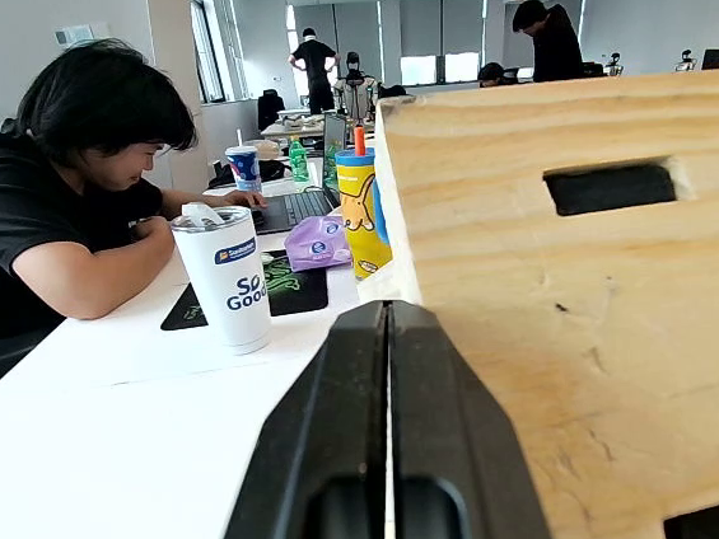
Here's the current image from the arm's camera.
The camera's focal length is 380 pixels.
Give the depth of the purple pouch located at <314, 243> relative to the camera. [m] Around 0.685 meters.
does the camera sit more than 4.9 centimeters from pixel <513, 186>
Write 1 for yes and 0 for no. 1
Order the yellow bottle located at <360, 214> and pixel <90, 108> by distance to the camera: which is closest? The yellow bottle located at <360, 214> is closer to the camera.
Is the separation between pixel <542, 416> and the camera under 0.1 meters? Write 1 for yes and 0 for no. 1
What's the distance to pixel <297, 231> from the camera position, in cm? Estimated at 69.7 centimeters.
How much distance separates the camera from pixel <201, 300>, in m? Roughly 0.464 meters.
